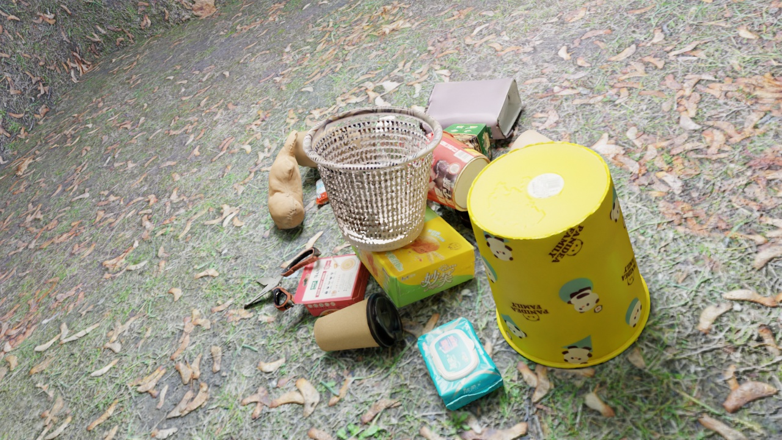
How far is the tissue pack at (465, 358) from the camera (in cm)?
84.6
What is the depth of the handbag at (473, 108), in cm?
125.8
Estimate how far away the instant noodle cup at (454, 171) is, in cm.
104.1
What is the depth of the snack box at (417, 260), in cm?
101.9
